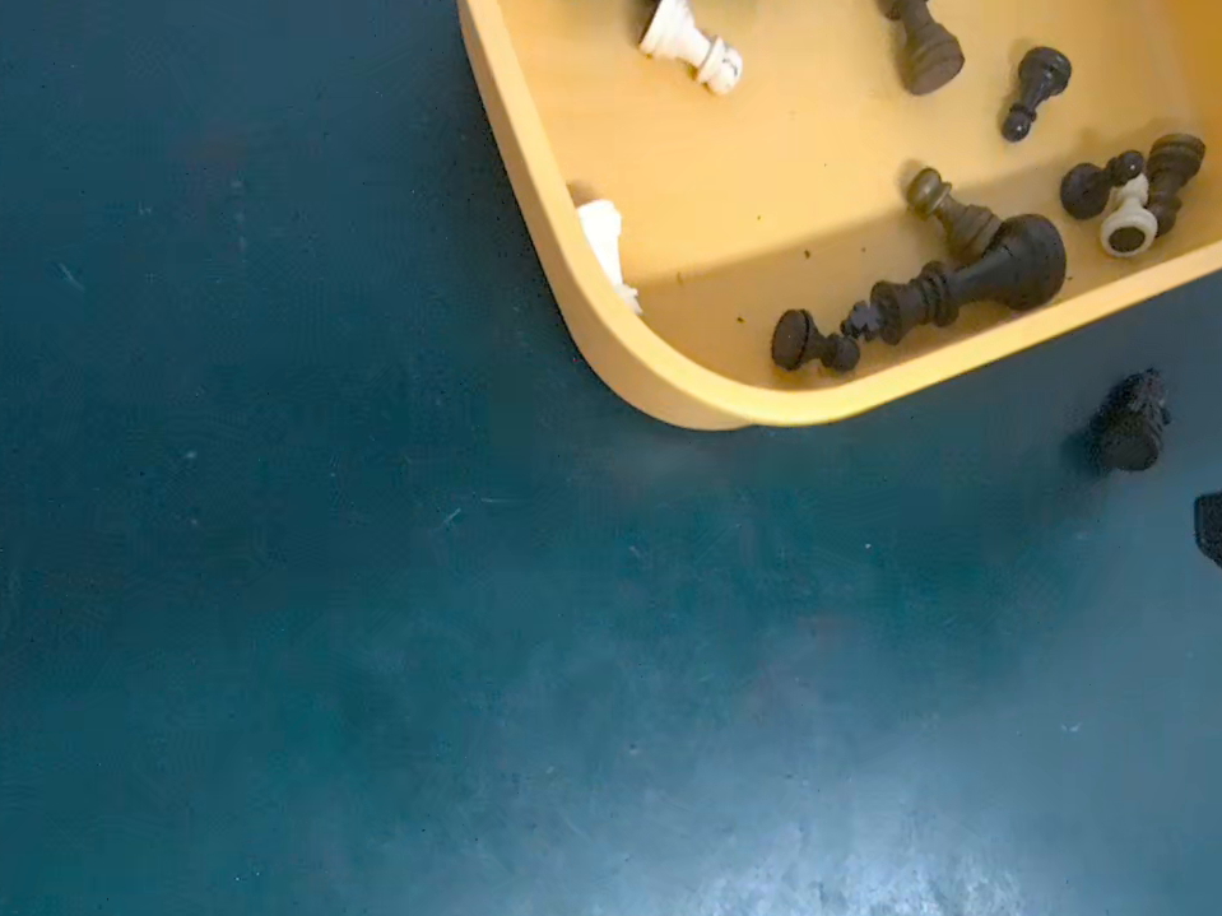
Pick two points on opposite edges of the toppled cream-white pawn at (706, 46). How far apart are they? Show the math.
Actual span: about 2.6 cm
Edge pixels: (653, 17), (742, 67)
Span in pixels = sqrt((742 - 653)^2 + (67 - 17)^2) = 102 px
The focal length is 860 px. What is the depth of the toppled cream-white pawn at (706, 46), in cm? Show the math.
Depth = focal length * actual span / span in pixels = 860 * 2.6 / 102 = 21.9 cm
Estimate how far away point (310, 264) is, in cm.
21.0
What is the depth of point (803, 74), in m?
0.246
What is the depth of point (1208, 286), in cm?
28.4
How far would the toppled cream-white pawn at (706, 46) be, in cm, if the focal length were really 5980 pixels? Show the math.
Depth = focal length * actual span / span in pixels = 5980 * 2.6 / 102 = 152.4 cm
